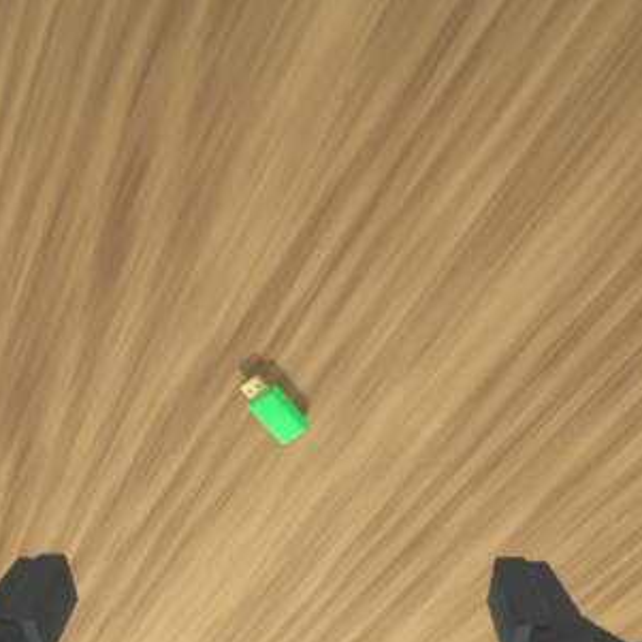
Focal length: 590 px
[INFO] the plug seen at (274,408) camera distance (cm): 19.2
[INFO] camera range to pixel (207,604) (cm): 23.5
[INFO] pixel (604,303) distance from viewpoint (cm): 18.8
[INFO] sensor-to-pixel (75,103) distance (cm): 16.6
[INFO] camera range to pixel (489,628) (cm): 24.2
